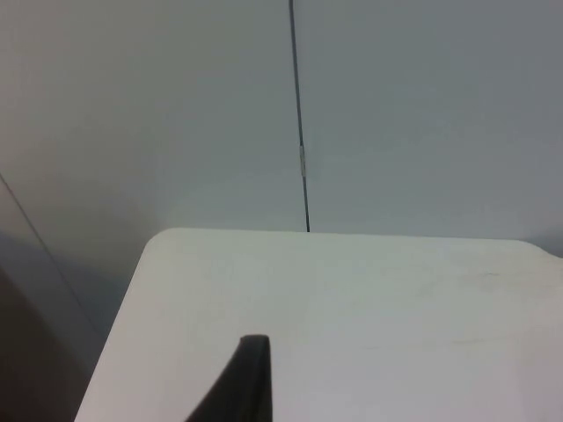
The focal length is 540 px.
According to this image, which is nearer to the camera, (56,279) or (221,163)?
(221,163)

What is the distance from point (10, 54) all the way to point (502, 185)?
54.6 centimetres

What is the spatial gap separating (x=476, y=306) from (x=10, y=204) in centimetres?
60.5

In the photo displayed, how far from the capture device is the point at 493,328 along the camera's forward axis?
1.979 feet

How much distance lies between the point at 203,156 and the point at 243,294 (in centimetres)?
17.3

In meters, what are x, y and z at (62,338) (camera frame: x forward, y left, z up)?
(0.993, 0.405, -0.216)

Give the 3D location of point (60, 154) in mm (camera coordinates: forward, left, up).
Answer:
(651, 269, 80)

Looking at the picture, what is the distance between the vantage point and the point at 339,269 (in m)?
0.68

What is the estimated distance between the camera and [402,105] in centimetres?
54.9

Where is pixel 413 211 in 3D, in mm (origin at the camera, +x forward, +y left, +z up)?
(670, -159, 12)

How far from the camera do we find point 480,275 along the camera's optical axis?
0.66 m

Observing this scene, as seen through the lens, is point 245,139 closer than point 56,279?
Yes

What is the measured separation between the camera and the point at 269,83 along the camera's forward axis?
0.54m

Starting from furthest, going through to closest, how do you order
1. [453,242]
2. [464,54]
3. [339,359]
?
[453,242]
[339,359]
[464,54]

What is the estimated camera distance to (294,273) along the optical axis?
2.229ft

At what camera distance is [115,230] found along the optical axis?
75.2cm

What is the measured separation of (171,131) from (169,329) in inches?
9.00

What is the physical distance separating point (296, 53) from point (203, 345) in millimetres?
333

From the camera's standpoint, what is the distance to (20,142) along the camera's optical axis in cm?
64.2

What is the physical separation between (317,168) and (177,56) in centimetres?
20.0

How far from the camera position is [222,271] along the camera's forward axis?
2.263ft

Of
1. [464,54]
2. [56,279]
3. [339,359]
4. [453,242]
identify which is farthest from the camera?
[56,279]

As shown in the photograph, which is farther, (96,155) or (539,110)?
(96,155)
